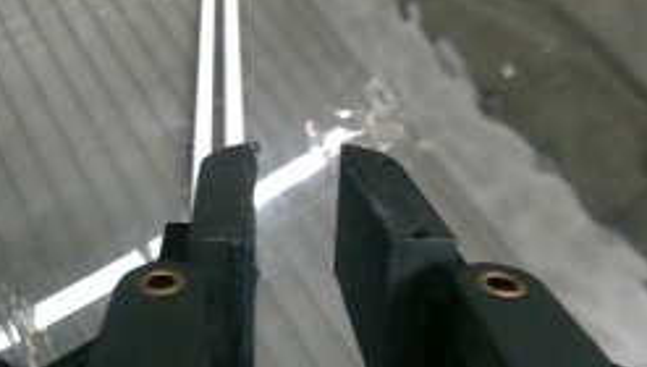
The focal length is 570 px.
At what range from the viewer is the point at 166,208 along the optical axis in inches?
7.00

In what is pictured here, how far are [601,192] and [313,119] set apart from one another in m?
0.10

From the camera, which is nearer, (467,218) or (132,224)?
(132,224)

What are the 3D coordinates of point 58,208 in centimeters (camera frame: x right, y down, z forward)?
(-8.3, 0.8, 16.9)

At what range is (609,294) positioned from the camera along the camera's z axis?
0.21m

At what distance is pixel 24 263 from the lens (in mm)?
160

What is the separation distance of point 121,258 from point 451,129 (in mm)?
126

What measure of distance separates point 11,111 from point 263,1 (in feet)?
0.34

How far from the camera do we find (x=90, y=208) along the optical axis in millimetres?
172

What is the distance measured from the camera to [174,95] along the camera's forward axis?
0.639ft

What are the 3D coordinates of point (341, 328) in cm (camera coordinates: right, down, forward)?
(0.5, 4.4, 17.7)

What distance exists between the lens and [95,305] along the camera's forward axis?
6.34 inches

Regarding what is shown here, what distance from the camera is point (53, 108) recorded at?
0.18m

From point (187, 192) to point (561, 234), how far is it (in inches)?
5.16

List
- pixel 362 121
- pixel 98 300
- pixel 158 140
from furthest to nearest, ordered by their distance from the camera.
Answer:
pixel 362 121
pixel 158 140
pixel 98 300

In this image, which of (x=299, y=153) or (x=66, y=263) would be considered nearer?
(x=66, y=263)

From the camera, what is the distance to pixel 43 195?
17.0 centimetres

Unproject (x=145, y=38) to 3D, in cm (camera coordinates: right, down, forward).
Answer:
(-6.6, -5.4, 20.2)

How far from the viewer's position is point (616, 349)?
0.655 ft

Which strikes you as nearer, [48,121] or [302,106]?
[48,121]

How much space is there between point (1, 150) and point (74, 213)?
33 mm

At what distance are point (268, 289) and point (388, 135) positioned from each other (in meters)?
0.07

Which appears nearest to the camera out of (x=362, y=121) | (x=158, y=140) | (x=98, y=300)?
(x=98, y=300)
